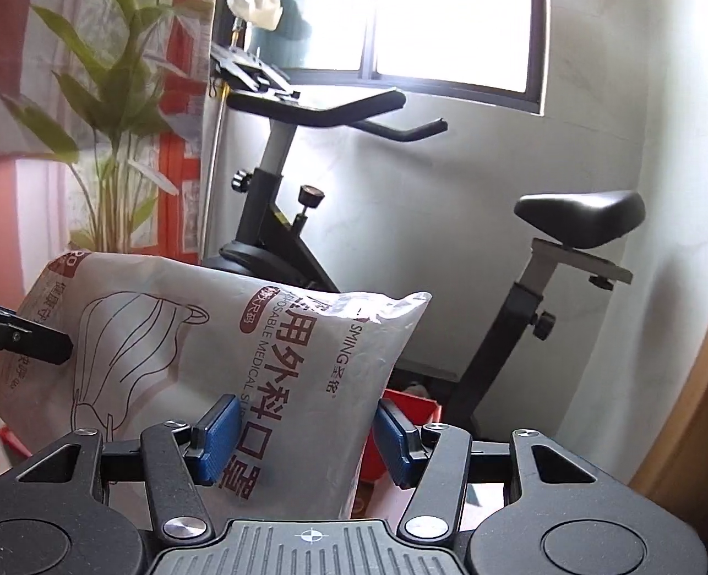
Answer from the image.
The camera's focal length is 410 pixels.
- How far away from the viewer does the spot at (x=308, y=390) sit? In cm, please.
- ~13.0 cm
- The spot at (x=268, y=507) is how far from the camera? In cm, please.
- ~12.3 cm
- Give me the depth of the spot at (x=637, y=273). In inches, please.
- ~29.8 in
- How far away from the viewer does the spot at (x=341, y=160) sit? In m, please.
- ~1.135 m
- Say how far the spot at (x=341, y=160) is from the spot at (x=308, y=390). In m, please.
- ~1.080 m
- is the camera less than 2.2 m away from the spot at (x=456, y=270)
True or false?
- true
